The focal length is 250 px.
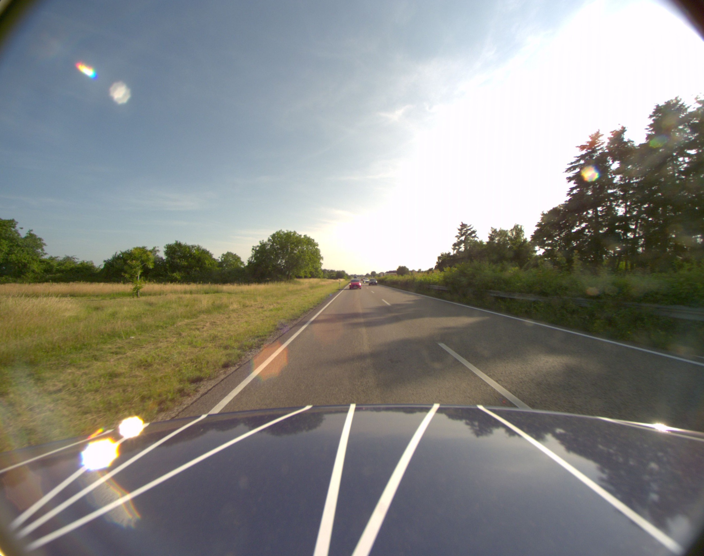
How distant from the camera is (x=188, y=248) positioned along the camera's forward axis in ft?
149

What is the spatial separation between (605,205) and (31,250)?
8327 cm

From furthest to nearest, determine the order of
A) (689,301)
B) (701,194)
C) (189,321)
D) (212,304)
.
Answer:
(701,194), (212,304), (189,321), (689,301)

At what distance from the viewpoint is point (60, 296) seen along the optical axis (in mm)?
20772

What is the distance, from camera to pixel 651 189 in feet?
71.9

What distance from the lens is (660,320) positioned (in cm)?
549

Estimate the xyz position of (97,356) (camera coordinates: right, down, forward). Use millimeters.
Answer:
(-6149, 1822, 5931)

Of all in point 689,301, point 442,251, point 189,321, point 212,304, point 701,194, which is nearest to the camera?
point 689,301

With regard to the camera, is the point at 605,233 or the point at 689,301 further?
the point at 605,233

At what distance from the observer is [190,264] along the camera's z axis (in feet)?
140

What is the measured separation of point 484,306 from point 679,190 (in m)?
22.6

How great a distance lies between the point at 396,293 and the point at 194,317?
1762 cm

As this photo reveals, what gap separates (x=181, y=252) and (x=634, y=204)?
59.8 m

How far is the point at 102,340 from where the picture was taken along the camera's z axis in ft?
23.0

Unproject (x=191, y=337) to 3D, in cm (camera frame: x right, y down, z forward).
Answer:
(-505, 175, 772)

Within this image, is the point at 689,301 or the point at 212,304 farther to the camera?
the point at 212,304

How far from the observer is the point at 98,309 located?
12.9 meters

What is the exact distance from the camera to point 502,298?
11.5 meters

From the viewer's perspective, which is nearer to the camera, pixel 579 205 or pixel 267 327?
pixel 267 327

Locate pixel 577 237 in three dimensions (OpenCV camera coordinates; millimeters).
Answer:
(25724, -4931, 28402)

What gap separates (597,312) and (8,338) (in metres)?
16.3

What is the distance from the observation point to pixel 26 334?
7560mm

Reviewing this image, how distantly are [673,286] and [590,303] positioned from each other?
155 cm
